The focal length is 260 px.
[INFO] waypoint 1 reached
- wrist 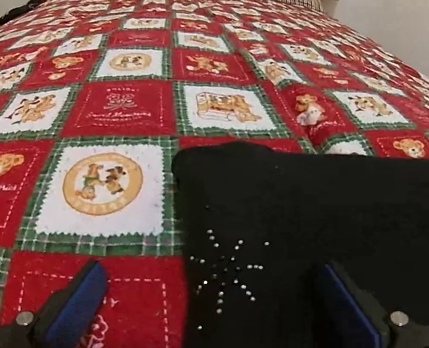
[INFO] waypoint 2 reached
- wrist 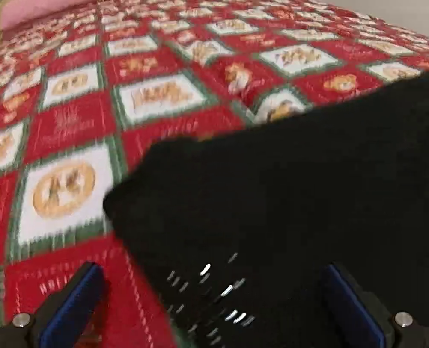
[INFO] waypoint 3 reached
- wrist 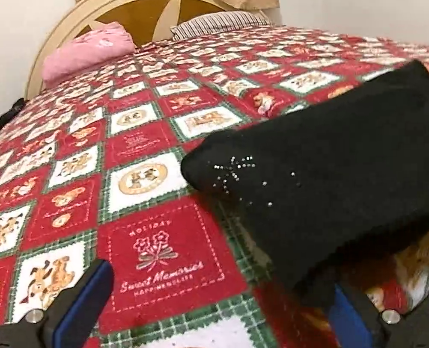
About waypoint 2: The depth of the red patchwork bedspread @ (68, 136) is 21 cm.
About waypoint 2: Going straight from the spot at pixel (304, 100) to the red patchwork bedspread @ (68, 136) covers 21 cm.
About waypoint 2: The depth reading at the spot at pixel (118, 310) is 11 cm.
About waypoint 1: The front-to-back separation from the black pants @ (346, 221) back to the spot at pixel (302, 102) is 14 cm.
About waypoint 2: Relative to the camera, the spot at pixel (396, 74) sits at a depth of 22 cm.
